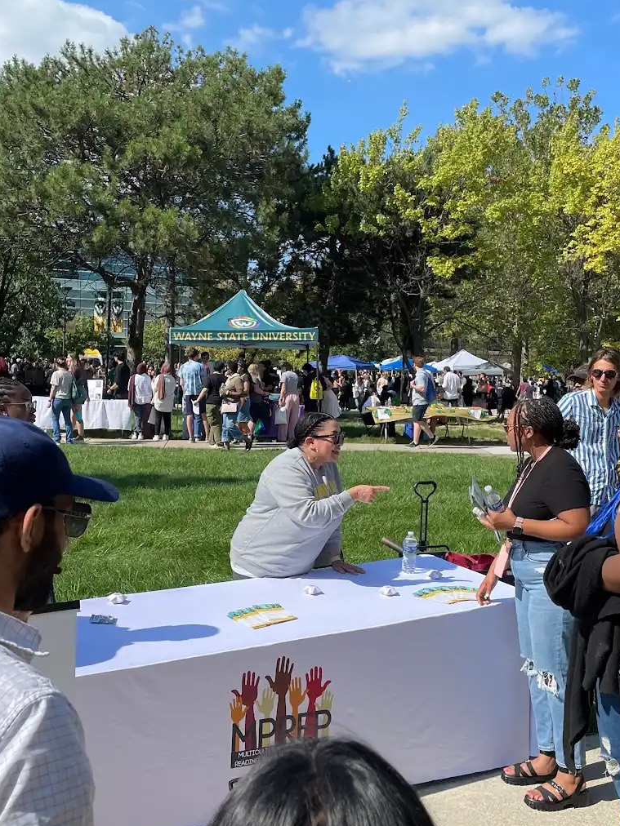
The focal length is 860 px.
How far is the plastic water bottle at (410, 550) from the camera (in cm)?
455.1
